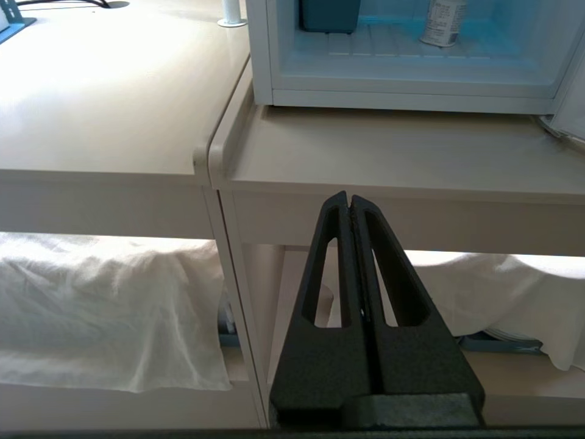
Operator: depth from camera for the fridge at pixel [412, 97]
(1) 290 millimeters (2) 469 millimeters
Robot: 2
Operator: Find the distance between the spot at pixel [11, 311] and the camera.
(1) 1684 millimeters (2) 179 millimeters (3) 798 millimeters (4) 379 millimeters
Robot: 3
Operator: Find the depth of the spot at pixel [70, 110].
(1) 352 millimeters (2) 523 millimeters
Robot: 2
Operator: Tell me how far into the scene the spot at pixel [48, 142] sits, measured from the camera.
(1) 743 millimeters (2) 1184 millimeters (3) 1885 millimeters (4) 467 millimeters
Robot: 4
Operator: Compare the spot at pixel [158, 291] with the spot at pixel [68, 191]: which one is closer to the camera?
(1) the spot at pixel [68, 191] (2) the spot at pixel [158, 291]
Robot: 1
Operator: does the spot at pixel [61, 325] exceed 1000 millimeters in distance from the camera
(1) No (2) Yes
Robot: 1
Operator: What's the length of the vector from the fridge at pixel [412, 97] to the spot at pixel [68, 191]?
(1) 873 millimeters (2) 400 millimeters
Robot: 2
